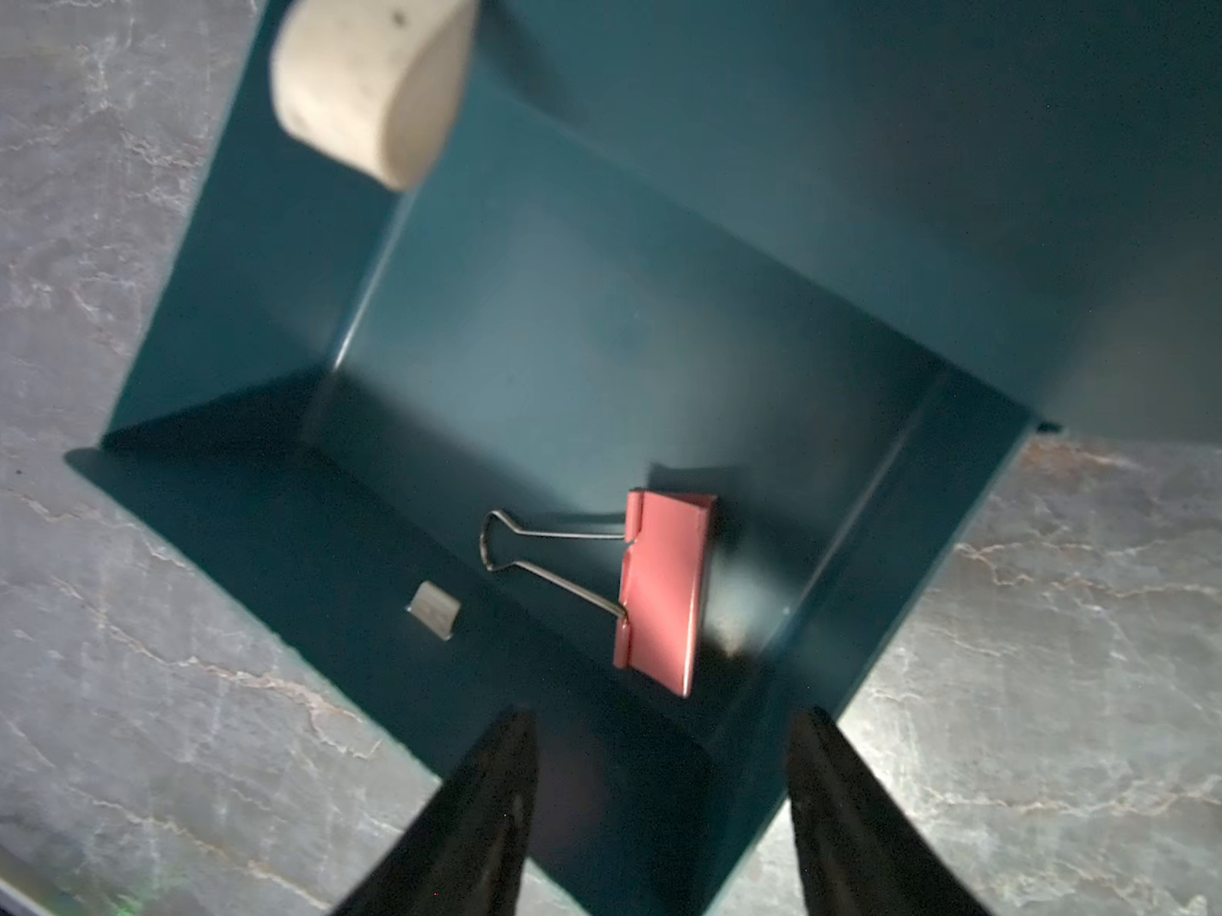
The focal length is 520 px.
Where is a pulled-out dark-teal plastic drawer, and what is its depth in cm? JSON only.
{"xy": [517, 340], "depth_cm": 17.3}
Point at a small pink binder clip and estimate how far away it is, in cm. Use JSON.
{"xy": [665, 532], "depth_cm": 14.7}
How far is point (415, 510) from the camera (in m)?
0.183
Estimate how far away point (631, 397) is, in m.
0.167
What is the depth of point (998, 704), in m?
0.149
